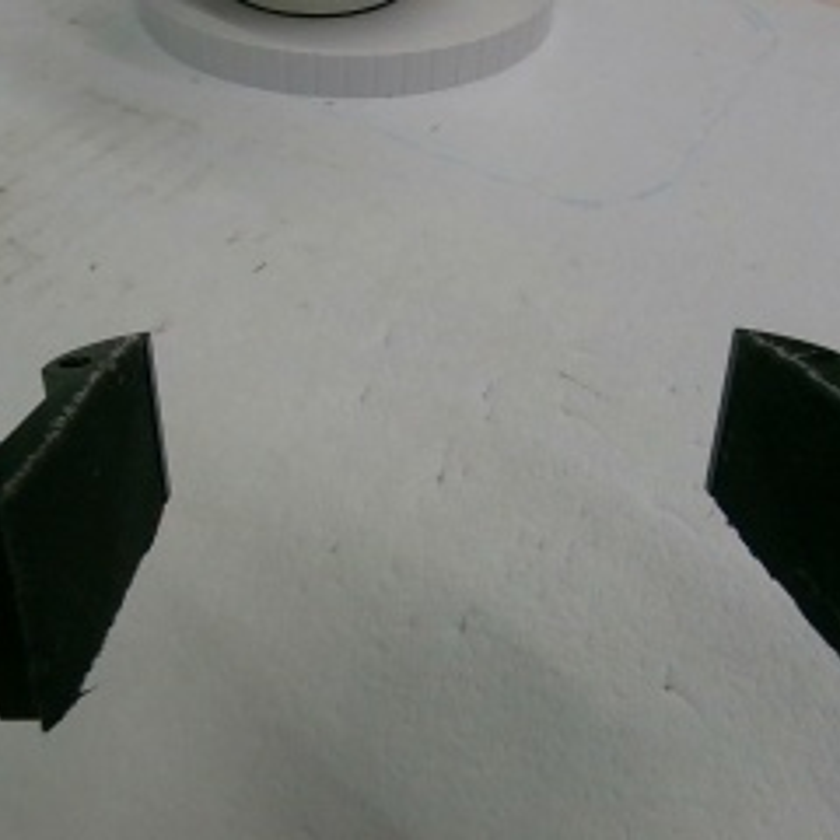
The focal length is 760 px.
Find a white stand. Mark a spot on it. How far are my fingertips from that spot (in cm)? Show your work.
Where the fingertips would meet: pixel (436, 477), depth ≈ 11.2 cm
White stand: pixel (355, 50), depth ≈ 25.2 cm
Forward = object depth - fingertip depth = 25.2 - 11.2 = 14.0 cm
Right of the fingertips ≈ -1.5 cm
Down from the fingertips ≈ -13.2 cm
Total distance = sqrt(forward^2 + right^2 + down^2) = sqrt(14.0^2 + (-1.5)^2 + (-13.2)^2) = 19.3 cm
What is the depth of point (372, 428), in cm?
16.6
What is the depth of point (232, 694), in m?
0.128
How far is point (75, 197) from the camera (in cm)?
21.9
